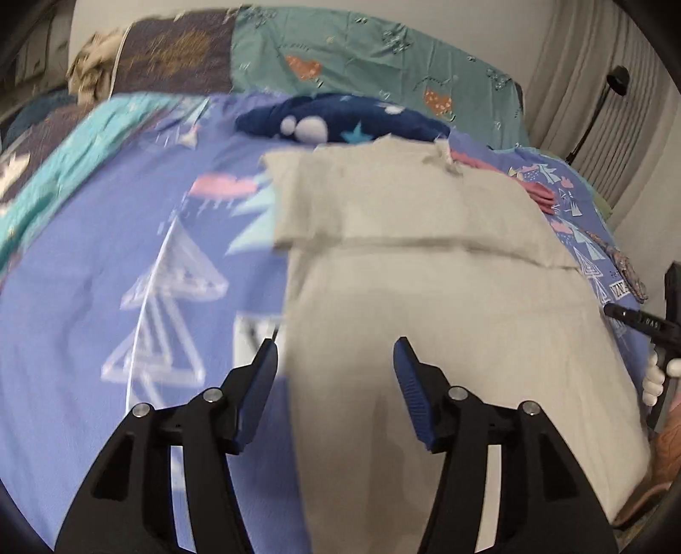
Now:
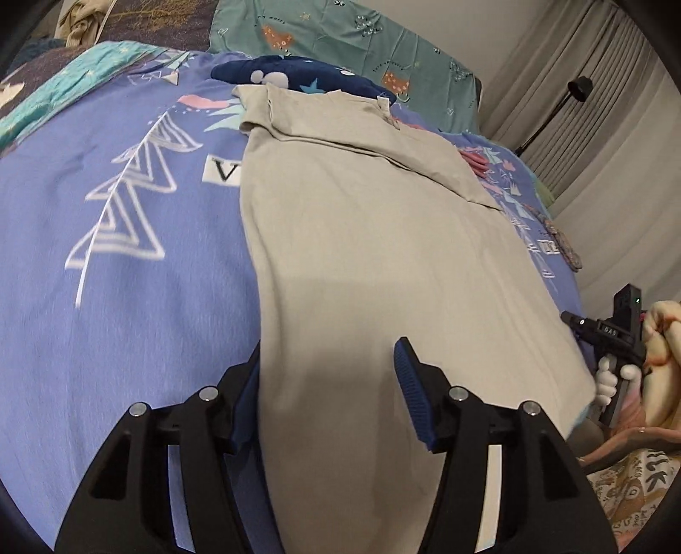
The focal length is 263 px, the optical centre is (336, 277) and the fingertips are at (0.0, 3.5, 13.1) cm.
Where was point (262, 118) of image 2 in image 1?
[302, 229]
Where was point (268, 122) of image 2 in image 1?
[310, 233]
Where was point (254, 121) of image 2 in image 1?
[292, 236]
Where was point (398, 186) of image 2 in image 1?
[476, 287]
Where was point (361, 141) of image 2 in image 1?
[434, 231]
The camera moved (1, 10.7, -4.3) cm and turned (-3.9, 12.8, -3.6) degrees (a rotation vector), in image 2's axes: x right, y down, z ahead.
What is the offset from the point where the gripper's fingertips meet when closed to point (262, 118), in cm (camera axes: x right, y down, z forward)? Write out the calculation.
Same point in image 1: (302, 229)
Lens distortion: too large to triangulate
Estimated depth: about 22.9 cm
Right of the camera: about -7.7 cm
Down from the camera: about -16.5 cm
From the fingertips = (right, down, depth) - fingertips = (-7.7, -16.5, 22.9) - (0.0, 3.5, 13.1) = (-7.7, -20.0, 9.8) cm
Would closing now pinch that exact spot? no
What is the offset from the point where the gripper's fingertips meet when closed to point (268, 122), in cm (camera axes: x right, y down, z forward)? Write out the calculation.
Same point in image 1: (310, 233)
Lens distortion: too large to triangulate
Estimated depth: about 23.1 cm
Right of the camera: about -7.1 cm
Down from the camera: about -16.0 cm
From the fingertips = (right, down, depth) - fingertips = (-7.1, -16.0, 23.1) - (0.0, 3.5, 13.1) = (-7.1, -19.5, 10.0) cm
Would closing now pinch that exact spot? no
